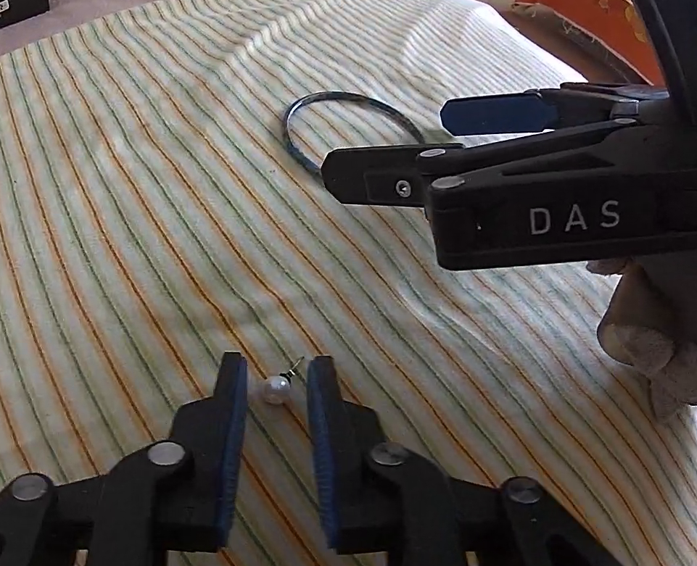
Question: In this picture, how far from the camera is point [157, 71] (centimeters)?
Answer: 19.7 cm, roughly.

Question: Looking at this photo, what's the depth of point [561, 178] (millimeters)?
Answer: About 82 mm from the camera.

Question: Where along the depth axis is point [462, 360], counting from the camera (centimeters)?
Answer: Around 14.9 cm.

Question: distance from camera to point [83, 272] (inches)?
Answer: I'd estimate 5.1 in.

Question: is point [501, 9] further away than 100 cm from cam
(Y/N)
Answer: Y

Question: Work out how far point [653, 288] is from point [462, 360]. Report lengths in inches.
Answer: ~3.1 in

